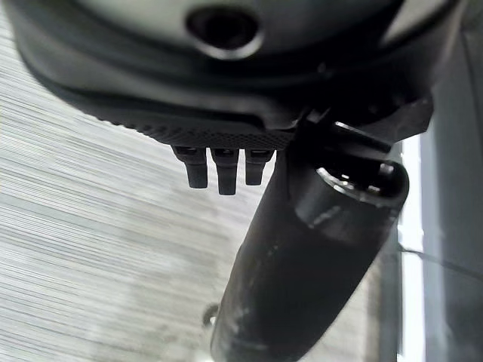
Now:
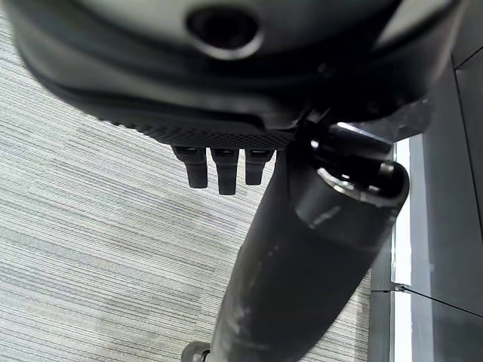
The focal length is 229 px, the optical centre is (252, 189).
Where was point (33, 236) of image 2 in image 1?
[61, 209]
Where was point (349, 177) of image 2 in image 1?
on the gripper
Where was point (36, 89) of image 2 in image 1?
hidden
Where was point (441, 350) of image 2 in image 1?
[451, 312]
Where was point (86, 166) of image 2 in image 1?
[105, 144]
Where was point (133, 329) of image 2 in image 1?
[157, 293]
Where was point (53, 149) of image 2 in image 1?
[73, 129]
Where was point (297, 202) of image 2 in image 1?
on the gripper
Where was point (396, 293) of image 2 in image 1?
[406, 259]
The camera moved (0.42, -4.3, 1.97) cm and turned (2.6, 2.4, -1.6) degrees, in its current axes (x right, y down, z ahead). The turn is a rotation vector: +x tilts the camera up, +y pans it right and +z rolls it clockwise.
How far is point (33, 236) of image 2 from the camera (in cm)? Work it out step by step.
Same point in image 1: (61, 209)
Lens distortion: small
Corrected for the turn = (61, 209) rotated by (-2.6, -2.4, 1.6) degrees = (43, 215)
Shift in y = 215 - 236 = -21 px
Pixels from centre = 215 - 189 = 26 px
Depth = (focal length × move down - pixels from centre × move ahead) / shift = (229 × (-4.3) - 26 × 1.97) / (-21) = (-984.7 - 51.22) / (-21) = -1035.92 / (-21) = 49.3 cm
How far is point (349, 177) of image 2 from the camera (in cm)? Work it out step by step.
Same point in image 1: it moves with the camera, so can't triangulate
Depth ≈ 7.0 cm
